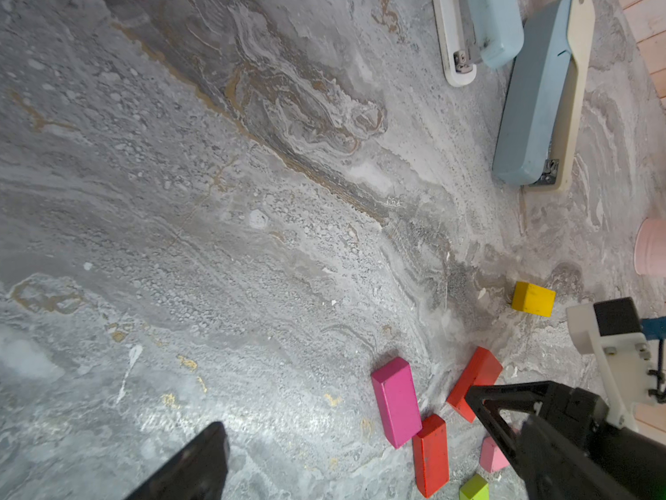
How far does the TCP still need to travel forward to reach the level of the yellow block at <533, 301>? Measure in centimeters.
19.2 cm
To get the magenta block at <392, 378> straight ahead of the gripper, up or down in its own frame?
Down
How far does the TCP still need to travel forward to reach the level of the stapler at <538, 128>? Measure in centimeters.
20.0 cm
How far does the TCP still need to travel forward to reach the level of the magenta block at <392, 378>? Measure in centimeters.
9.7 cm
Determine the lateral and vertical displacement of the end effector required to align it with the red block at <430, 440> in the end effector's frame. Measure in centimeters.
Right by 4.7 cm / down by 15.0 cm
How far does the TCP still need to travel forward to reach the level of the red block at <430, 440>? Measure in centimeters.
9.7 cm
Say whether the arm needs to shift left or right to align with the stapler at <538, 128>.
Right
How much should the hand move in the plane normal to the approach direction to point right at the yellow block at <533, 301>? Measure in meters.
Right by 0.163 m / down by 0.083 m
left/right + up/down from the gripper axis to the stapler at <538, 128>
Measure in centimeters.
Right by 13.4 cm / up by 7.0 cm
